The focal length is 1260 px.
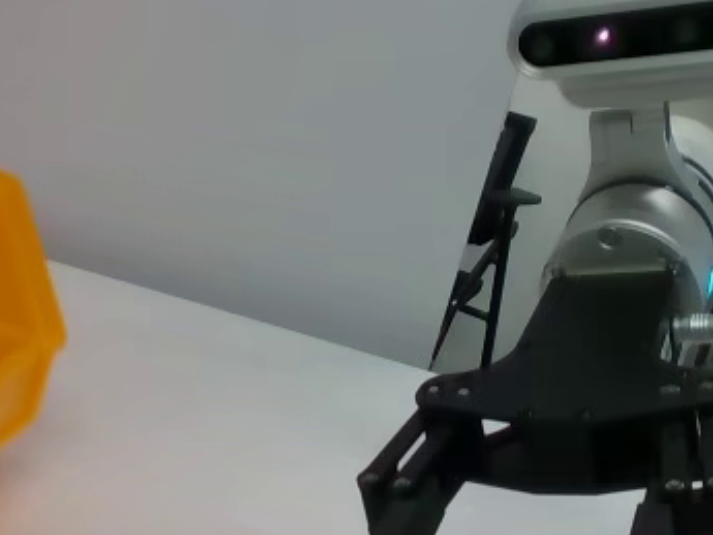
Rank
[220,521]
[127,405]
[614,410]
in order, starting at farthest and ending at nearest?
1. [127,405]
2. [220,521]
3. [614,410]

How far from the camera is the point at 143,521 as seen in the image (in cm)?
53.7

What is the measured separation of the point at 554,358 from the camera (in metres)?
0.428

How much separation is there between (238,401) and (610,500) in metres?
0.212

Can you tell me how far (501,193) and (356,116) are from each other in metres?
1.735

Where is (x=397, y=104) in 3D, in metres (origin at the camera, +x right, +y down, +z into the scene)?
(0.028, -0.112, 0.860)

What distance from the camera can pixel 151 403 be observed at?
2.179 ft

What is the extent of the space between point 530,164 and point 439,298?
1.896 m

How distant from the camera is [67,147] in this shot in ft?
2.935

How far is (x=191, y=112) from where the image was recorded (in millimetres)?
879

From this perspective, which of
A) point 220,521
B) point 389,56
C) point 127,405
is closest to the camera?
point 220,521

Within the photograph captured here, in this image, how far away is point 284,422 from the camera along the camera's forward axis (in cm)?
68.5

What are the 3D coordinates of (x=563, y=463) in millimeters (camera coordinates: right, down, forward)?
(65, 62, 395)

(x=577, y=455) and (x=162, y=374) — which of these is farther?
(x=162, y=374)

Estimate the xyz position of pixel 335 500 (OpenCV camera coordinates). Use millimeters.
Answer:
(-9, 111, 604)

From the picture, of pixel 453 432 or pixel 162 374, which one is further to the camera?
pixel 162 374

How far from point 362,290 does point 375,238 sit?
1.52 inches

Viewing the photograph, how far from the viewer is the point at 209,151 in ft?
2.897

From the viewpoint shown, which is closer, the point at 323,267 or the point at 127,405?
the point at 127,405

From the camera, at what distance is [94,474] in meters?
0.569

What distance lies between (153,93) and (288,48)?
3.89 inches

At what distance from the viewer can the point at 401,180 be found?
87.2 centimetres

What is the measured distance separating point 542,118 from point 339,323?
1.898 m
